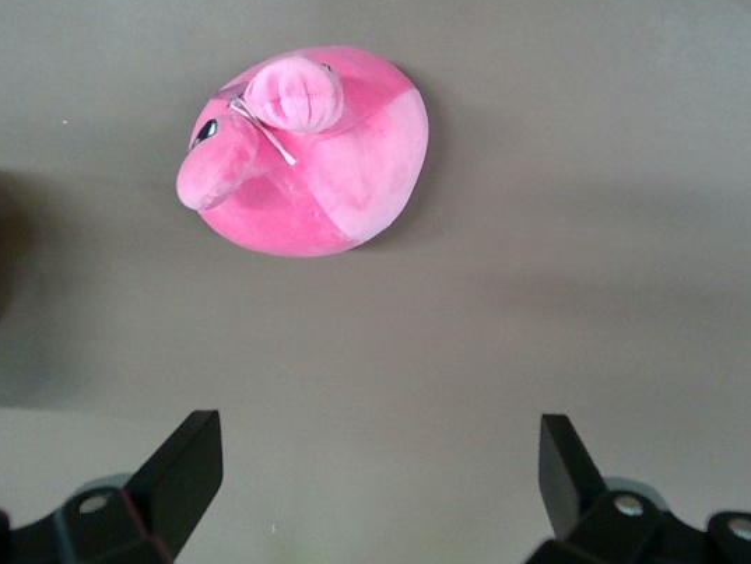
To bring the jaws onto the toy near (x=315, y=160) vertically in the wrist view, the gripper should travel 8 cm up.
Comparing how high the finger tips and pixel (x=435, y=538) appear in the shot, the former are higher.
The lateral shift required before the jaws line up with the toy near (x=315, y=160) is 6 cm to the left.
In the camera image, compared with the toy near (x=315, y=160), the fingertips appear lower.
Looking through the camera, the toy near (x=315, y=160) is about 34 cm away.
